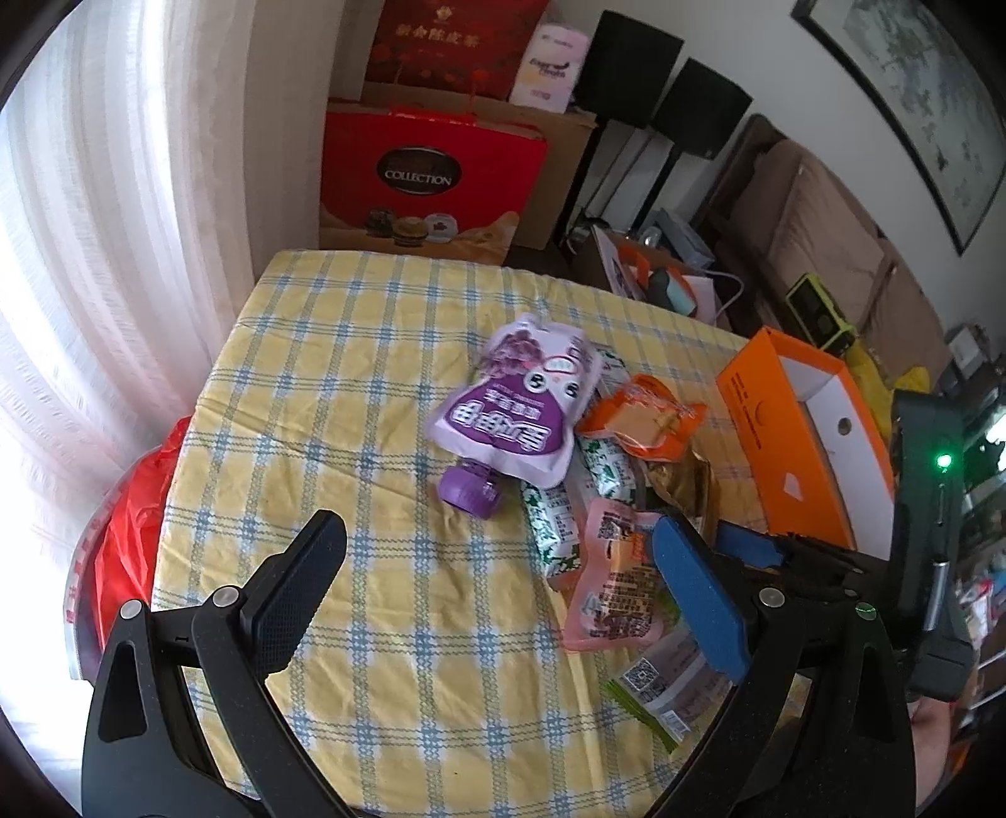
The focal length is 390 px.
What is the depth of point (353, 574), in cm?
16.0
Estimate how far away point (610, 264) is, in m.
0.629
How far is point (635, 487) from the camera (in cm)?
19.8
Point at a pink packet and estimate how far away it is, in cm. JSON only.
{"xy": [620, 577], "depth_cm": 17.3}
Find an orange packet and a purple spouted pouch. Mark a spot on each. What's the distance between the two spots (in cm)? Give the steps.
Orange packet: pixel (651, 424), depth: about 20.2 cm
Purple spouted pouch: pixel (511, 424), depth: about 19.9 cm
Difference across the image: about 7.8 cm
Depth difference = 20.2 - 19.9 = 0.3 cm
Total distance = sqrt(difference across the image^2 + depth difference^2) = sqrt(7.8^2 + 0.3^2) = 7.8 cm
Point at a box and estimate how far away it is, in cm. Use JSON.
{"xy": [815, 450], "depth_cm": 19.8}
